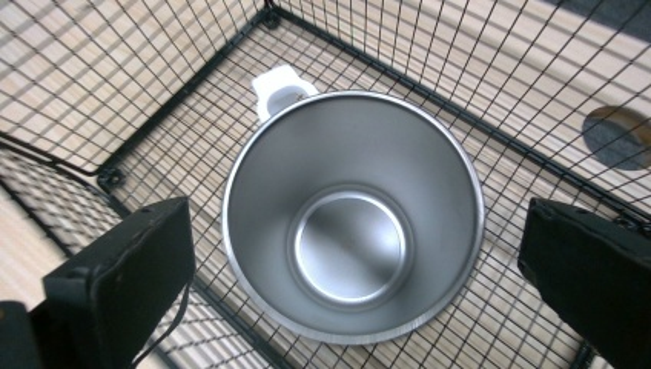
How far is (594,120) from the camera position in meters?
0.23

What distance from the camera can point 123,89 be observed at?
0.27m

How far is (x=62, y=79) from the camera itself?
0.930ft

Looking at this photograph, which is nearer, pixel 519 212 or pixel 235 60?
pixel 519 212

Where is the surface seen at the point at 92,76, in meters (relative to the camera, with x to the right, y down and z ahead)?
(-0.198, -0.092, 0.282)

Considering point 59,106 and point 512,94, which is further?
point 59,106

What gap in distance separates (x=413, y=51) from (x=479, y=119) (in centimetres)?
7.5

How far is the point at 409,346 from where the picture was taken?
19.2 cm

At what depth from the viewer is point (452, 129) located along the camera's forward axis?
0.769ft

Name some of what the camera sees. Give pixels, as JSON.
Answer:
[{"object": "steel cup", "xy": [353, 214]}, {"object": "black mesh basket", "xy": [154, 76]}, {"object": "white handle", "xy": [280, 88]}]

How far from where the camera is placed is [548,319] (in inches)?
7.49

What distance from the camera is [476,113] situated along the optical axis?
23.7 centimetres

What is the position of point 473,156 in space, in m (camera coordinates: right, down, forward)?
(0.101, -0.019, 0.227)

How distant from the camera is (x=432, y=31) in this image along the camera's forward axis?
0.868 feet

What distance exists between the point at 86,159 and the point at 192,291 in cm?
12.3

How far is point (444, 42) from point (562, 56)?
8.6 cm

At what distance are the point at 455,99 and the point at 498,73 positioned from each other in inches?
1.61

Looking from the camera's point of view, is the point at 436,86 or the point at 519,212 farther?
the point at 436,86
